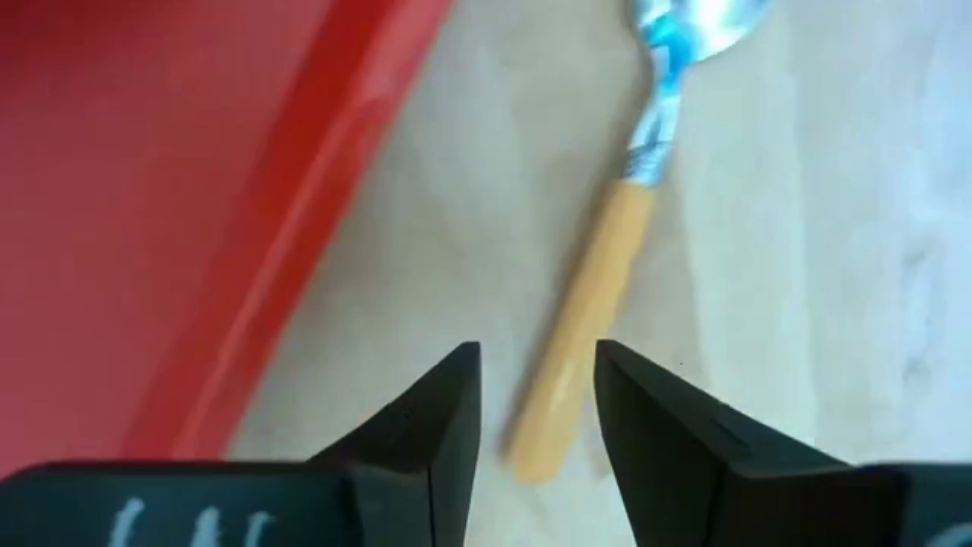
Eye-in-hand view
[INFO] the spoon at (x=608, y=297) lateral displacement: right 2.4 cm
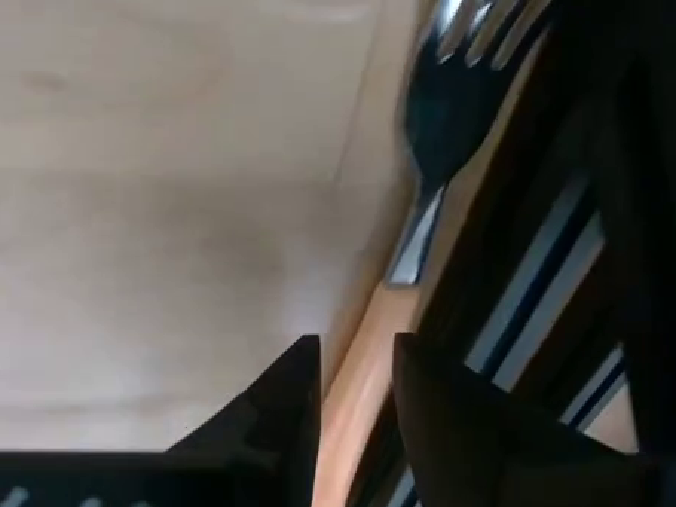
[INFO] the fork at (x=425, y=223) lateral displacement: right 1.6 cm
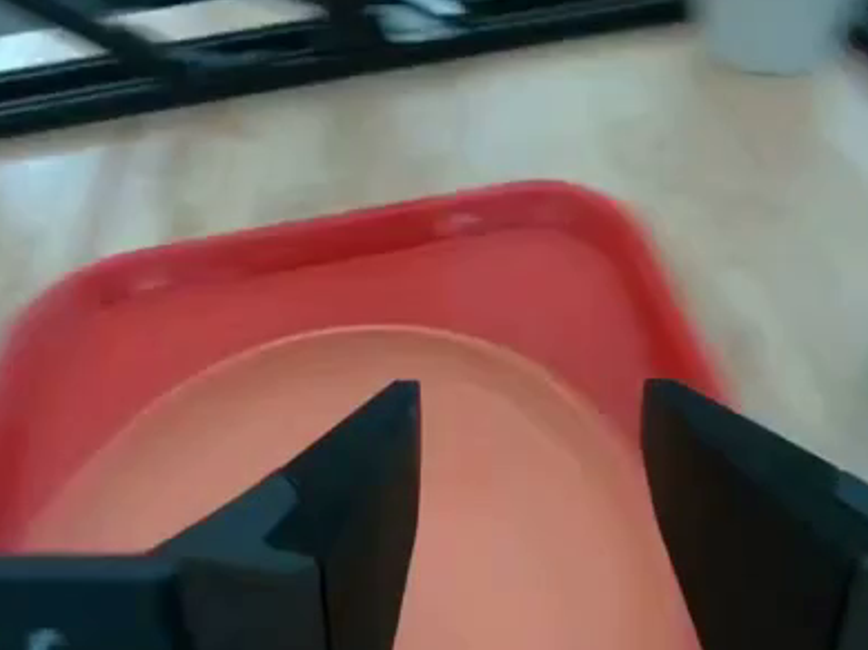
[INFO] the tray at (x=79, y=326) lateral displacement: left 22.1 cm
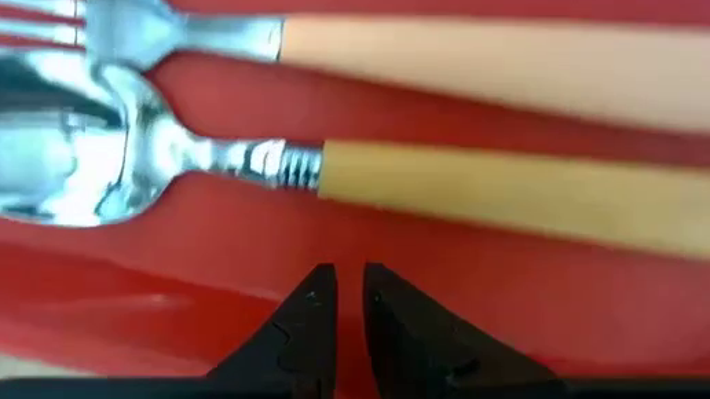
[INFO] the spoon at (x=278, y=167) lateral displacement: left 1.8 cm
